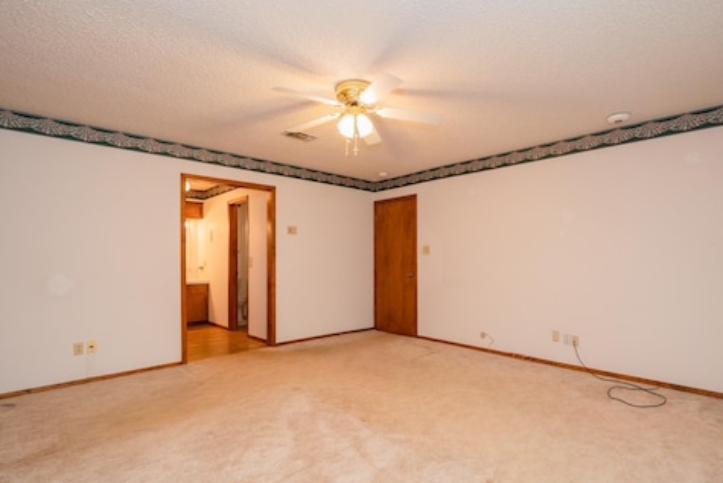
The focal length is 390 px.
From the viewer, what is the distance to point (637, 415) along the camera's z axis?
2.78 m

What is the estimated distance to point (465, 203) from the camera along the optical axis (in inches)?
206

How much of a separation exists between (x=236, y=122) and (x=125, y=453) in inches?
112

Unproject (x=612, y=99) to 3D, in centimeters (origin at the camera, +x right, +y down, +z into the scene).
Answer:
(209, -117, 312)

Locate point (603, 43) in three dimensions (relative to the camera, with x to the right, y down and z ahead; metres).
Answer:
(1.49, -1.20, 2.32)

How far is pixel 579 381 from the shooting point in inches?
142

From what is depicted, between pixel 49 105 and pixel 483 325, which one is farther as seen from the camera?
pixel 483 325

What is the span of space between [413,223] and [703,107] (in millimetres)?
3596

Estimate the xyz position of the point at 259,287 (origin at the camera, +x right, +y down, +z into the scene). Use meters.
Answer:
(-1.50, 0.70, 5.92)

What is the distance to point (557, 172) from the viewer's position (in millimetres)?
4264

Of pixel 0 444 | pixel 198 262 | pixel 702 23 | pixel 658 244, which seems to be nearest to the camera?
pixel 702 23

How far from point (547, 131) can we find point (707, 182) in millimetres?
1463

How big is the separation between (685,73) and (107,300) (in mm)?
5451

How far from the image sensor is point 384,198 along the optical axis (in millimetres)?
6452

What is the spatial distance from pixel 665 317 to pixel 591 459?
2.01 metres

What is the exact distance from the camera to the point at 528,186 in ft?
14.9

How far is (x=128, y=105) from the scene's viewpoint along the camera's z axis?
3.53 metres

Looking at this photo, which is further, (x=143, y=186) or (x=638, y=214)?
(x=143, y=186)

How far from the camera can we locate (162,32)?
93.9 inches

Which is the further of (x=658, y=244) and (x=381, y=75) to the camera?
(x=658, y=244)

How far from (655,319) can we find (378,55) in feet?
11.3

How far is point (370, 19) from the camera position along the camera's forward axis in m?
2.17

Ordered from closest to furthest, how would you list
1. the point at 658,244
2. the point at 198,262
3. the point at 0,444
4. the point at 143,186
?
1. the point at 0,444
2. the point at 658,244
3. the point at 143,186
4. the point at 198,262
